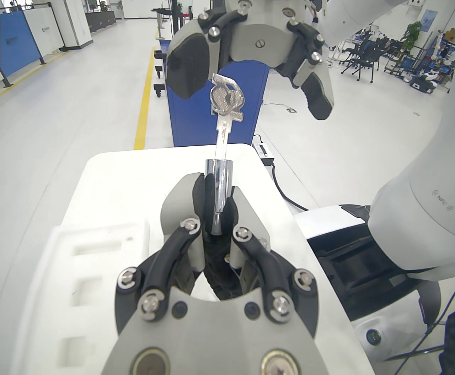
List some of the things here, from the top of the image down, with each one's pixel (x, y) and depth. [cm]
1. black office chair: [371, 54]; 370.5 cm
2. blue cabinet: [193, 123]; 114.4 cm
3. white power adapter box: [264, 152]; 156.4 cm
4. white foam tray: [68, 326]; 25.3 cm

